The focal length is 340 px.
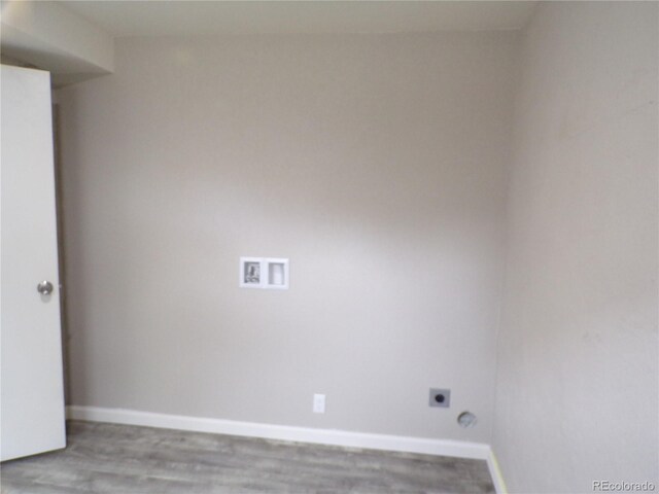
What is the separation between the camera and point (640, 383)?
2.44 feet

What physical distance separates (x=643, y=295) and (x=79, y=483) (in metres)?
2.46

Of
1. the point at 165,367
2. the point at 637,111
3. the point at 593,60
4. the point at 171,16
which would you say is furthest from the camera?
the point at 165,367

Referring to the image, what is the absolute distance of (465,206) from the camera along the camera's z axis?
1.82m

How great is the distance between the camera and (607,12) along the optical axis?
949 mm

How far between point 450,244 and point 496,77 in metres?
0.89

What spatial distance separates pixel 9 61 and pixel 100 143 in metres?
0.56

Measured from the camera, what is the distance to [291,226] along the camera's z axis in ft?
6.37

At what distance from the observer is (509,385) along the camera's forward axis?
165 cm

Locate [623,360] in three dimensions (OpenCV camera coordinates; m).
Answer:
(0.71, 0.27, 0.81)

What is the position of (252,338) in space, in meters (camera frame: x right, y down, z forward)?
(-0.46, 0.55, 2.04)

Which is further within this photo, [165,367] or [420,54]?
[165,367]

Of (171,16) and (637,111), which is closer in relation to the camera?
(637,111)

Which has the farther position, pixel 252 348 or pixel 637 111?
pixel 252 348

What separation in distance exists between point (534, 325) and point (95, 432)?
2559 mm

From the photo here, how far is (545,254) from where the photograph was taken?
1.29 m

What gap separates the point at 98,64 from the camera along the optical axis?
6.15 ft

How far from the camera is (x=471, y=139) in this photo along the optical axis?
178 centimetres

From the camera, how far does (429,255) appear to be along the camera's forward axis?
1862 mm

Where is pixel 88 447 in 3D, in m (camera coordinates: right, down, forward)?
(-1.42, 1.18, 1.98)

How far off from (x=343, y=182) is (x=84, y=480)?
2068 millimetres

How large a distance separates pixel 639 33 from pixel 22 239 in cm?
257

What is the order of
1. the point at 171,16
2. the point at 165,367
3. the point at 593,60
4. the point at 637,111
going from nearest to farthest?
the point at 637,111
the point at 593,60
the point at 171,16
the point at 165,367
